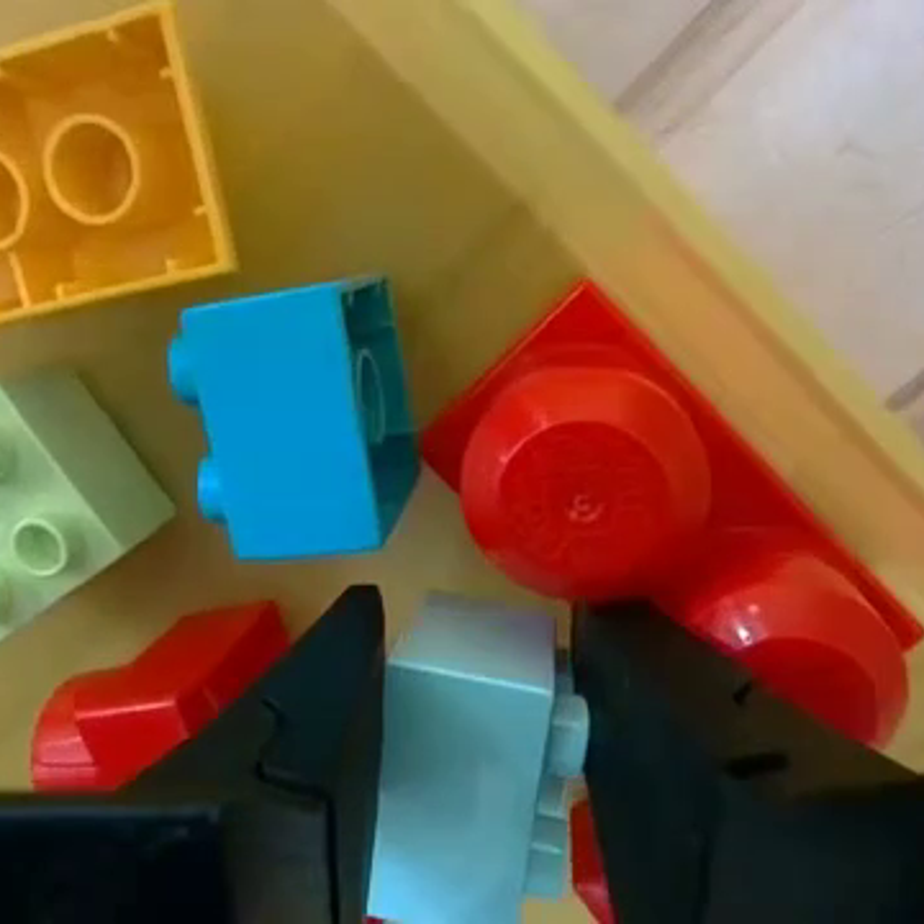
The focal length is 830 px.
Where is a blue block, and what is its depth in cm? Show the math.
Location: (283, 360)
Edge pixels: (272, 293), (318, 553)
Size in the image = sqrt((318 - 272)^2 + (553 - 293)^2) = 264 px
True size ≈ 2.9 cm
Distance from the camera = focal length * true size / size in the image = 830 * 2.9 / 264 = 9.1 cm
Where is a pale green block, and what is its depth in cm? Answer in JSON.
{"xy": [19, 496], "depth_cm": 11.7}
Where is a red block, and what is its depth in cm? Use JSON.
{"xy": [129, 709], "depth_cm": 10.7}
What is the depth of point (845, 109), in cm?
10.5
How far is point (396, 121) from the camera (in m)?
0.115
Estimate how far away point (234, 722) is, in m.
0.068
